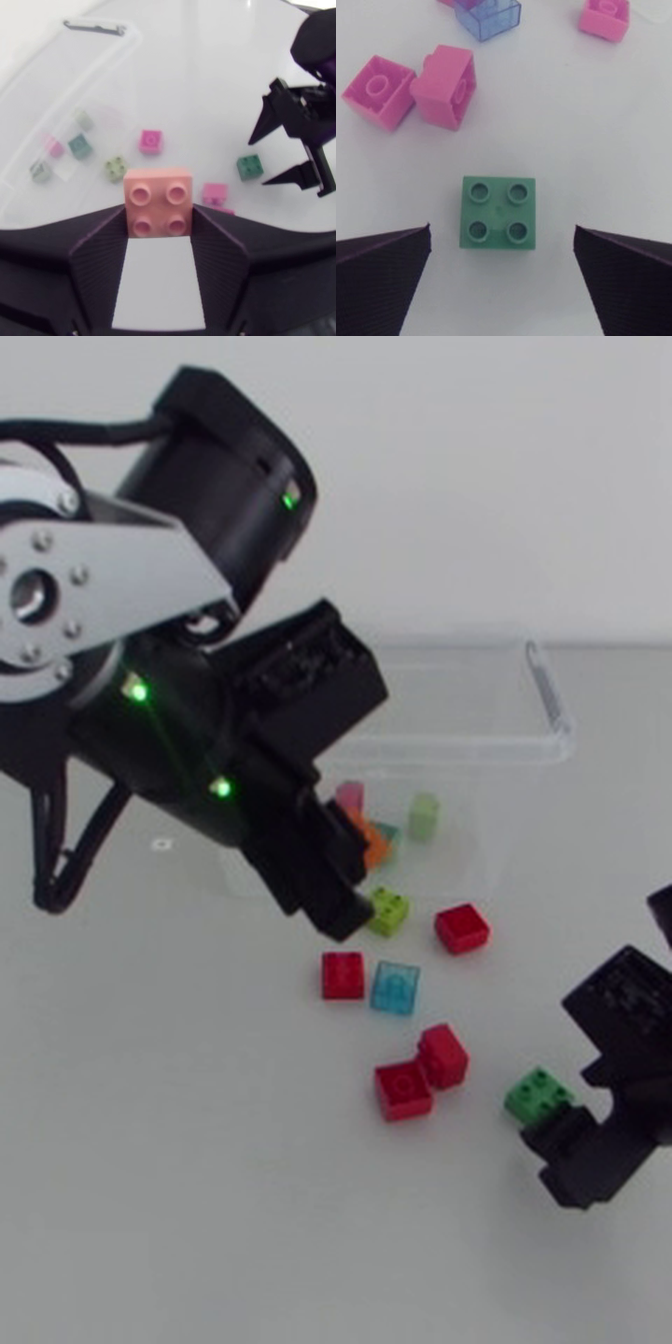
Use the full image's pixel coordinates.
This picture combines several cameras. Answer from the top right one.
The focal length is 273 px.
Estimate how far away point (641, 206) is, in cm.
13.2
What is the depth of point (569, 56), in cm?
16.3
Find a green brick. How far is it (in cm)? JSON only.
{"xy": [500, 211], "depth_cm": 11.2}
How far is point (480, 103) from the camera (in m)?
0.150
